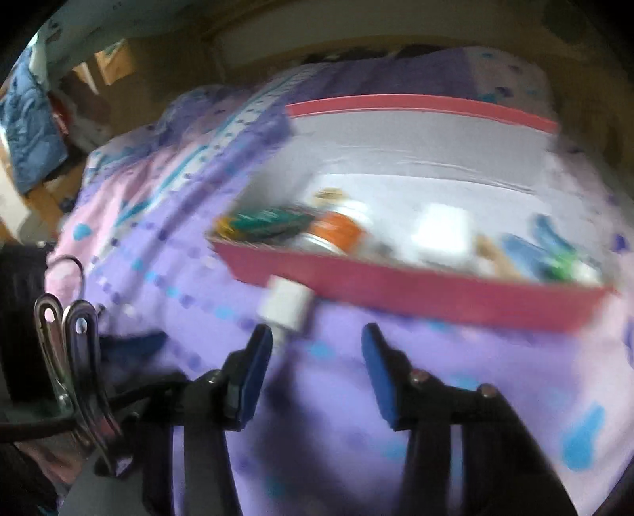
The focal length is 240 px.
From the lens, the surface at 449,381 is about 10.4 centimetres away.
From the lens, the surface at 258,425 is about 10.8 centimetres away.
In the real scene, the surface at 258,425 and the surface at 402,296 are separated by 10.4 centimetres, point to point.
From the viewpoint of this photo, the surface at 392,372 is 7.3 centimetres away.
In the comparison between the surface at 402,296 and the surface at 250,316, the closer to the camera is the surface at 402,296.
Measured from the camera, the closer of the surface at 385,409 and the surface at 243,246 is the surface at 385,409.
